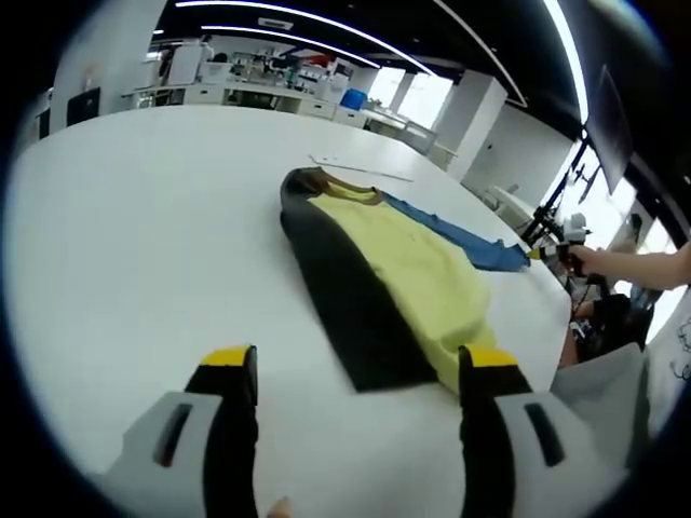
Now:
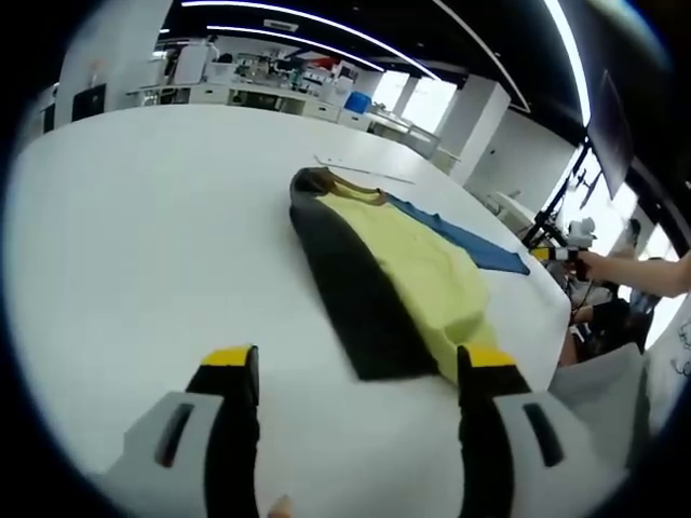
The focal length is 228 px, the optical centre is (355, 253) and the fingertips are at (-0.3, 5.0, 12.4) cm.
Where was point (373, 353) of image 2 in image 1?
[368, 362]
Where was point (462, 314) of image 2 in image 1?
[459, 324]
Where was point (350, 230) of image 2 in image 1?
[343, 233]
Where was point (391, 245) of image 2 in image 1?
[386, 248]
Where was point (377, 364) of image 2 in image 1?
[373, 374]
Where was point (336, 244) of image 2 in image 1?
[328, 248]
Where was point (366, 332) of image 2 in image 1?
[361, 341]
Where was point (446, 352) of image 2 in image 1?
[444, 360]
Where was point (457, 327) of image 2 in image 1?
[454, 337]
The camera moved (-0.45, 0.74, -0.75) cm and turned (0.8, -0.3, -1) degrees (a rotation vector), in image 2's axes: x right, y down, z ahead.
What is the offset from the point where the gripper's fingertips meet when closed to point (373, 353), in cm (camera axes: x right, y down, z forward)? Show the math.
In image 1: (368, 362)
Lens distortion: too large to triangulate
Depth ≈ 17.6 cm
Right of the camera ≈ 1.5 cm
Down from the camera ≈ 8.3 cm
Offset = (right, down, depth) − fingertips = (1.5, 8.3, 17.6) − (-0.3, 5.0, 12.4) = (1.8, 3.3, 5.2) cm
Would the fingertips close on that exact spot? no
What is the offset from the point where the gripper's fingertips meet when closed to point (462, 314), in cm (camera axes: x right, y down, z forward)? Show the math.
In image 1: (459, 324)
Lens distortion: too large to triangulate
Depth ≈ 19.3 cm
Right of the camera ≈ 10.2 cm
Down from the camera ≈ 5.8 cm
Offset = (right, down, depth) − fingertips = (10.2, 5.8, 19.3) − (-0.3, 5.0, 12.4) = (10.5, 0.8, 6.9) cm
Would the fingertips close on that exact spot? no
